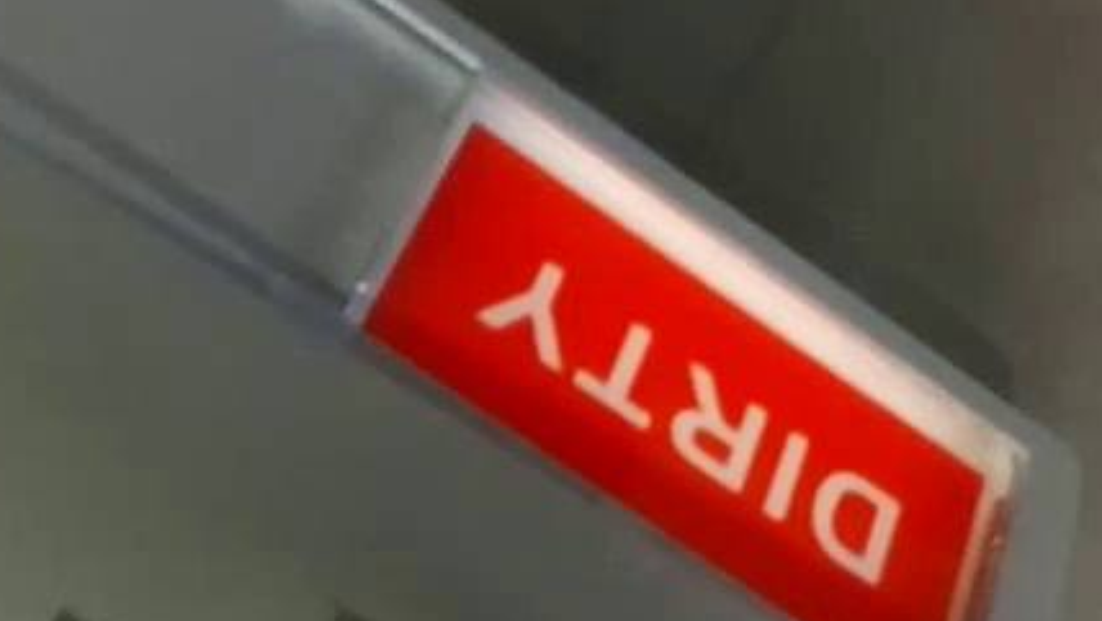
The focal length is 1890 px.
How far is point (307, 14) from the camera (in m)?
0.205
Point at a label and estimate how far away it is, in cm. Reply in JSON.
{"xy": [536, 305], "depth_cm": 20.5}
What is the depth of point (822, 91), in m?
0.854
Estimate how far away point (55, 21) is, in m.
0.188
